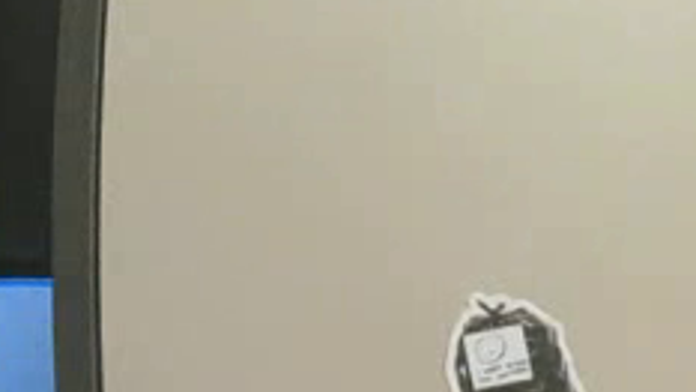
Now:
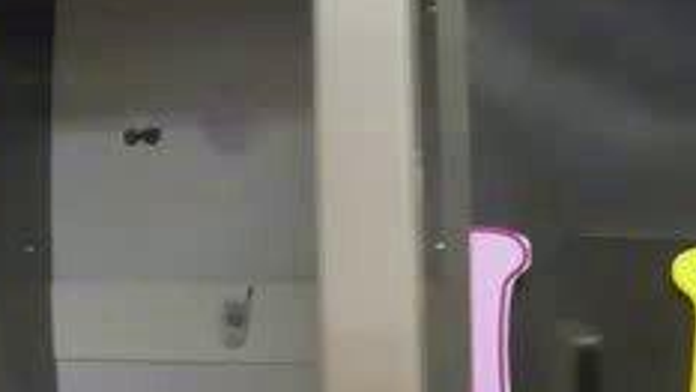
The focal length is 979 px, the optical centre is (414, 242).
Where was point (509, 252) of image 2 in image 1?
out of view
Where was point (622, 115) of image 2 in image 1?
out of view
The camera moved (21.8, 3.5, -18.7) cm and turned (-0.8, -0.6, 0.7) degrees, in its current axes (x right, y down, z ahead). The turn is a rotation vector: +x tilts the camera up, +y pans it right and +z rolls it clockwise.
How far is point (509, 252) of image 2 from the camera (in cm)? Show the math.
Same point in image 1: out of view, so can't triangulate
Depth by eye ≈ 94.4 cm
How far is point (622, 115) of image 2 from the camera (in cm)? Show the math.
Same point in image 1: out of view, so can't triangulate
Depth by eye ≈ 94.1 cm
